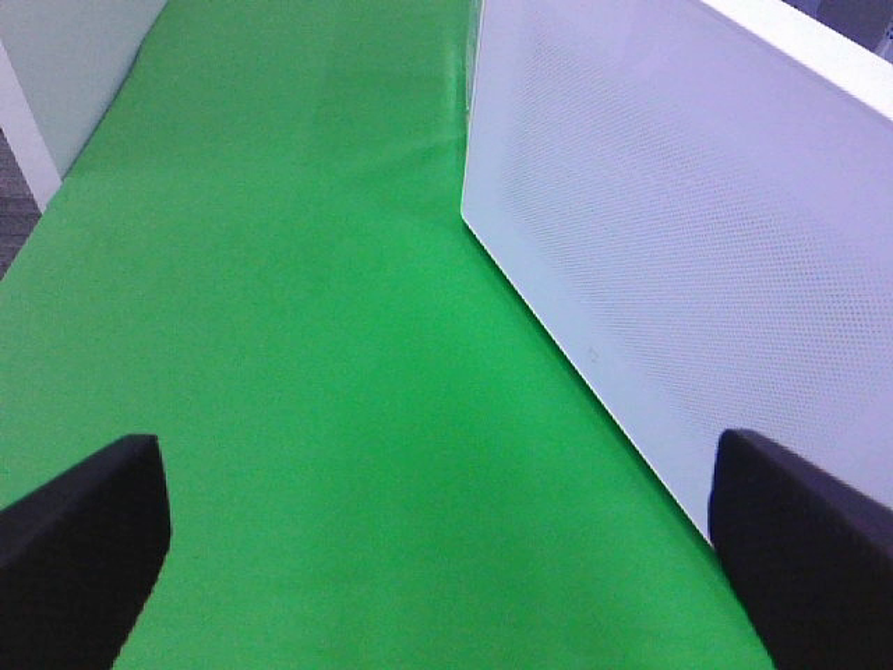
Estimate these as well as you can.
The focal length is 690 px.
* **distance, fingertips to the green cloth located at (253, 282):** 0.402 m
